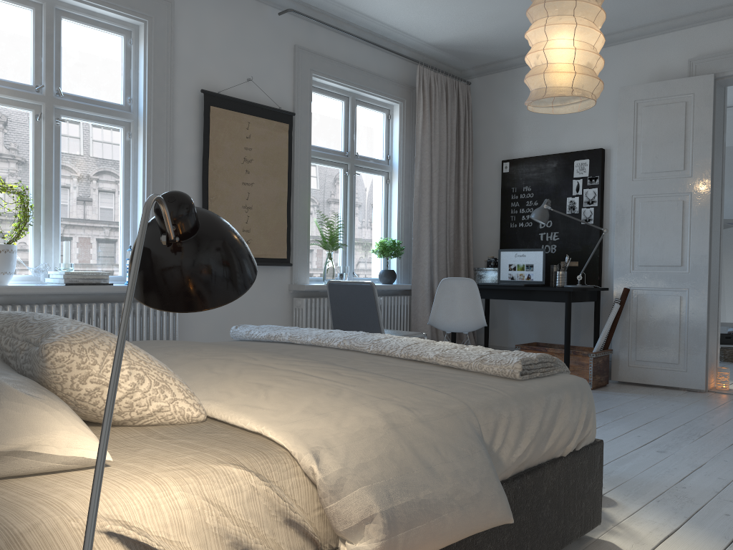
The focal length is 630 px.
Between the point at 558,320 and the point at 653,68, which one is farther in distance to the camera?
the point at 558,320

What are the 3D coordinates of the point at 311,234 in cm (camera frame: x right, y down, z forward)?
(-44, -42, 507)

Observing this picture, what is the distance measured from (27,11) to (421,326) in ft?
12.0

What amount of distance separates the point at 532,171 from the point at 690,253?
153 cm

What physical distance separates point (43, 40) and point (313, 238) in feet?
7.53

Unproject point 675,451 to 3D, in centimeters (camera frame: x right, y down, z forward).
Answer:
(151, 81, 311)

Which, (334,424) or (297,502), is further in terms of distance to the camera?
(334,424)

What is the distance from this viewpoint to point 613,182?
5.23 m

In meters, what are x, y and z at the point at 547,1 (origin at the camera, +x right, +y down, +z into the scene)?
(0.76, -1.19, 2.65)

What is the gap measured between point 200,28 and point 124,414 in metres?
3.55

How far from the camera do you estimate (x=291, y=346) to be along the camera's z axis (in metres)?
2.41

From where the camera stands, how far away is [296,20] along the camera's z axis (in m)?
4.74

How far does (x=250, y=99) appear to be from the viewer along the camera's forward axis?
4.45 meters

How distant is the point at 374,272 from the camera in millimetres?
5623

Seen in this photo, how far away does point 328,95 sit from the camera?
5139 millimetres

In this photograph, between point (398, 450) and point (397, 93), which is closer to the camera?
point (398, 450)

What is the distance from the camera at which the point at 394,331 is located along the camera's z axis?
427cm

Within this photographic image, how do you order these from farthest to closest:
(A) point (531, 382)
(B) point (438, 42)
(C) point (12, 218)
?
(B) point (438, 42) → (C) point (12, 218) → (A) point (531, 382)

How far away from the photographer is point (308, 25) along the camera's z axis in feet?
15.8

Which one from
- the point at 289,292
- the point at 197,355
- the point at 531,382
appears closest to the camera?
the point at 197,355

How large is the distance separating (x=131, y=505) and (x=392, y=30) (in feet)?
16.1

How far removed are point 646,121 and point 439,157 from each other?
1685 mm

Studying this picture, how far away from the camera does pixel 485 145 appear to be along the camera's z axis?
6.06 m
